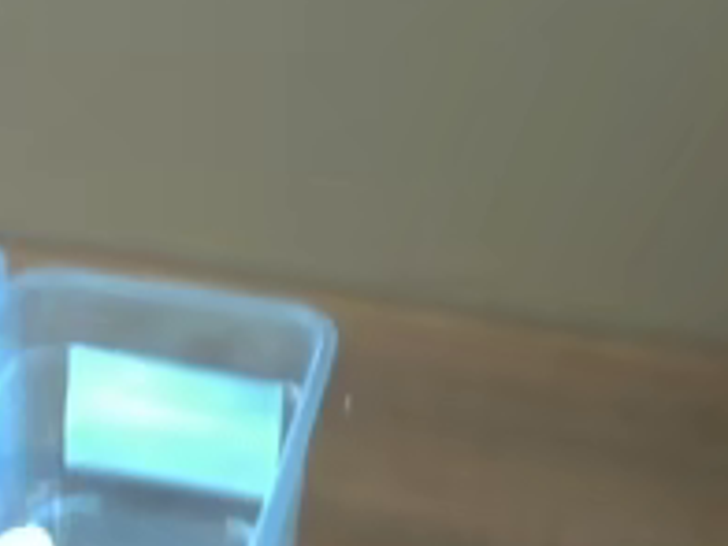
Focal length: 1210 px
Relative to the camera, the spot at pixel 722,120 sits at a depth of 60.2 cm.
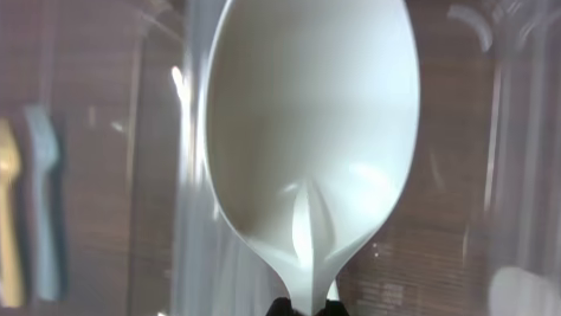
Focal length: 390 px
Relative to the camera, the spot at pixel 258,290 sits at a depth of 25.2 cm.
